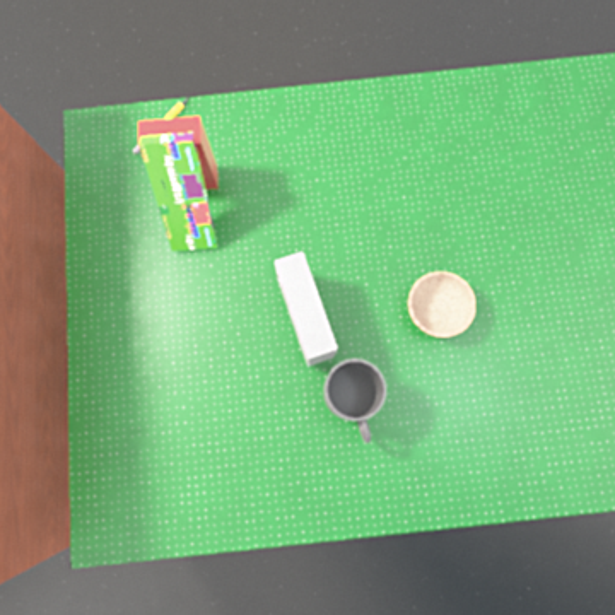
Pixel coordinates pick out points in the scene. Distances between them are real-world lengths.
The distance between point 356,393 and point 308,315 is 174mm.
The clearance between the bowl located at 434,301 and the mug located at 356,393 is 104mm.
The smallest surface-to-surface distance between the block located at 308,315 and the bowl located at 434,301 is 138mm.
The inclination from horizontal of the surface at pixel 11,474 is 90°.
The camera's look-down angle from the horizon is 78°.
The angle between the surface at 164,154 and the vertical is 31°.
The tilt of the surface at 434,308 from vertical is 90°.
